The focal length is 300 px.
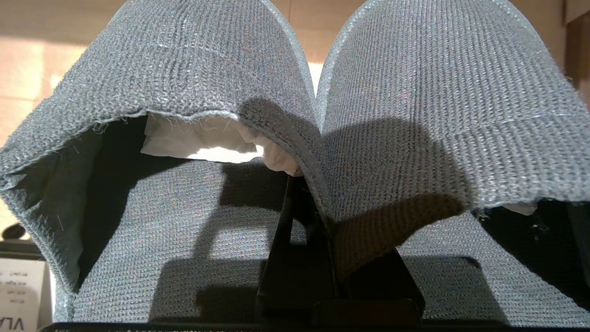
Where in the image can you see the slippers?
(415, 115)

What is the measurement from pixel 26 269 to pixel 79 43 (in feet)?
1.492

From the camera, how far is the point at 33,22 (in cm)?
57.7

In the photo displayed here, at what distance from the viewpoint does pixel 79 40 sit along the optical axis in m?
0.576

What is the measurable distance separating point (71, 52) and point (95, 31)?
0.207 feet

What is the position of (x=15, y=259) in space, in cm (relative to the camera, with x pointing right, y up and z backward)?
(-30.3, -10.1, -31.7)

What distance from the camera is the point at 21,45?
1.892 ft

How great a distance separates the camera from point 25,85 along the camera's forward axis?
57.5 centimetres

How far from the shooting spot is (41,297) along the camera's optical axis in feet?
1.048

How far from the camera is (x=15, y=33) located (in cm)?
57.7

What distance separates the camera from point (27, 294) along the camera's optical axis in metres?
0.319

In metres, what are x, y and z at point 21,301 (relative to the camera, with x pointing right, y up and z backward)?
(-0.298, -0.148, -0.320)

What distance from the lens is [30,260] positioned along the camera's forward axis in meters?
0.318
